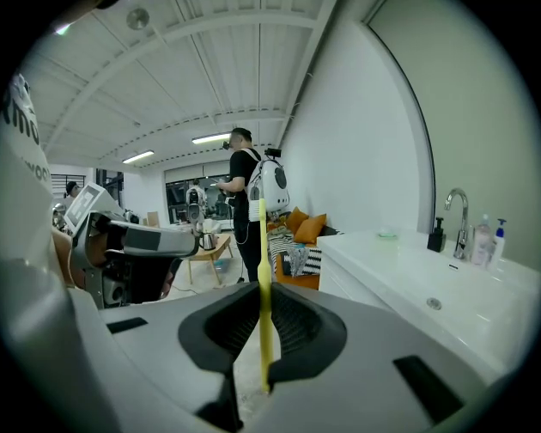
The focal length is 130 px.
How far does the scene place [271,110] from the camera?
227.2 centimetres

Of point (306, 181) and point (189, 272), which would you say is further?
point (306, 181)

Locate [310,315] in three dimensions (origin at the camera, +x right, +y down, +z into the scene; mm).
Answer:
(24, 58, 63)

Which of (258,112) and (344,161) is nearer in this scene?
(344,161)

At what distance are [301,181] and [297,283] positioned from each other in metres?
1.762

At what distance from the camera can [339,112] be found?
0.955 meters

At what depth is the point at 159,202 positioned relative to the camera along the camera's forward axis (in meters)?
3.964

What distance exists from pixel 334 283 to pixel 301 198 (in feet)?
6.454

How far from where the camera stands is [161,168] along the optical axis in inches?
149.15

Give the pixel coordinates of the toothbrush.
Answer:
(263, 281)

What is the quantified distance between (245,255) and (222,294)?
1148mm

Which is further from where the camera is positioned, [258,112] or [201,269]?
[258,112]

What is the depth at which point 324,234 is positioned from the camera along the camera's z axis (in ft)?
4.652

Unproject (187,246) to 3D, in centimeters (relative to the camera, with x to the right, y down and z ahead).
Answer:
(-9.2, 3.4, 12.7)

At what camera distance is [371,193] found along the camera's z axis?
799 millimetres

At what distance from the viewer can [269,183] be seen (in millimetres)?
928

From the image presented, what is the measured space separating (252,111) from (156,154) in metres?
3.345

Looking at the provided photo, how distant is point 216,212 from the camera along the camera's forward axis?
4097mm
